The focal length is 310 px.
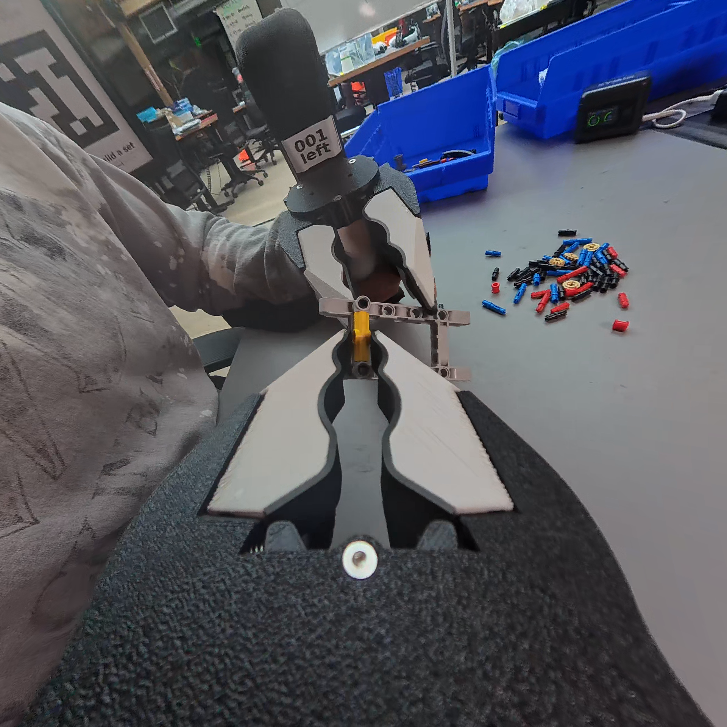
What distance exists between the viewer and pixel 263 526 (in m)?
0.062

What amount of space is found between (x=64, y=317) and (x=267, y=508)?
247 millimetres

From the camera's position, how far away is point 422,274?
16.7cm

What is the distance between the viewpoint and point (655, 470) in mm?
163

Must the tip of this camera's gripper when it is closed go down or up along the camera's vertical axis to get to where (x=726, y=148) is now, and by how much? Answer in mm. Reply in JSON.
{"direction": "up", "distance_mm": 220}

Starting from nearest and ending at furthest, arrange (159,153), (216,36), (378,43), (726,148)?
(726,148), (159,153), (378,43), (216,36)

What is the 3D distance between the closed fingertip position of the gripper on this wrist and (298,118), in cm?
15.8

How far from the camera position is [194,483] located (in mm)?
68

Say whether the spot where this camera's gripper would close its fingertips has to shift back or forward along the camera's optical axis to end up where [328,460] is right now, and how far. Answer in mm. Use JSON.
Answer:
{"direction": "back", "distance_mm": 79}

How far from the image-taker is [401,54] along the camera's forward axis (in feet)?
7.048

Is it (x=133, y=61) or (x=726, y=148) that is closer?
(x=726, y=148)

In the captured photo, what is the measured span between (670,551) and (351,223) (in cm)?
25.9

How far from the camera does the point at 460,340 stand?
268 millimetres

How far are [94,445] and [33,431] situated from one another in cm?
3.2

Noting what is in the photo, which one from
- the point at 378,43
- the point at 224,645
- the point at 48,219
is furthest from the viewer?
the point at 378,43

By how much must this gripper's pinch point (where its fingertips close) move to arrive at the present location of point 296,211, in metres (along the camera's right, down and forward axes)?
(-0.048, -0.094, 0.065)

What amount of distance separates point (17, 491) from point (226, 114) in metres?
5.099

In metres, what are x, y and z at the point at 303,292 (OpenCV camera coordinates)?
(-0.073, -0.086, 0.368)

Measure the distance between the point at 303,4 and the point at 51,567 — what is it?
2.617 m

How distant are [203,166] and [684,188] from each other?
5.510m

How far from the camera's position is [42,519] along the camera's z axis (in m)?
0.166

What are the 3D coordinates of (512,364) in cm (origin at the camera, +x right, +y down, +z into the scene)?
(11.5, 0.1, 23.5)

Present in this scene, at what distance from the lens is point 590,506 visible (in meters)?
0.161

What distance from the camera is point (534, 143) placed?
0.505 metres

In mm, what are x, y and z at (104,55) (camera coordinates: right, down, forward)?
(-3526, -4192, 4156)

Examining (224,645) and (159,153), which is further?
(159,153)

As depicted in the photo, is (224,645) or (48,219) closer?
(224,645)
